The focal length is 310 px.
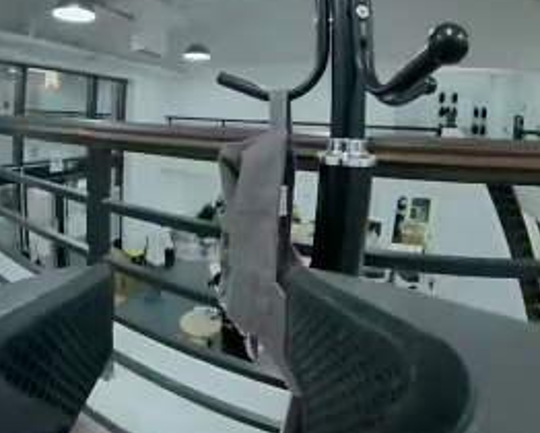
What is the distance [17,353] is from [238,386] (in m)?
1.12

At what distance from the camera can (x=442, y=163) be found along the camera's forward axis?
0.54m

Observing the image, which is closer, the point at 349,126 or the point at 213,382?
the point at 349,126

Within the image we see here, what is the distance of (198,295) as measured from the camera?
0.80 metres

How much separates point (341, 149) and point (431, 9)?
16.456 ft

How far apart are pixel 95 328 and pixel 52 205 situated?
597.5 centimetres

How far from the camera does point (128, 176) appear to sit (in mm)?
5473

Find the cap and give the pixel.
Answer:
(256,240)

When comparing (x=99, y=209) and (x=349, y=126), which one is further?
(x=99, y=209)

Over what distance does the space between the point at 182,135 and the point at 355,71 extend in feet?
1.65

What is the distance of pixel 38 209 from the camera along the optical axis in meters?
4.62

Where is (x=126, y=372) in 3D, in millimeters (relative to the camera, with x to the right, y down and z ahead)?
(-467, 576, 1042)

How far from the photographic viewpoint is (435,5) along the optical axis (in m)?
3.67

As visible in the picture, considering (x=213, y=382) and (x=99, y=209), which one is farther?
(x=213, y=382)

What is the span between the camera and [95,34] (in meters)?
3.51

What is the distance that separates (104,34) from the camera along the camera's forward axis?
3594 millimetres

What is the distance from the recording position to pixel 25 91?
136.83 inches

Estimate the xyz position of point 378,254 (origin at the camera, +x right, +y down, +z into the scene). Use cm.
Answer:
(20.9, 7.8, 63.5)
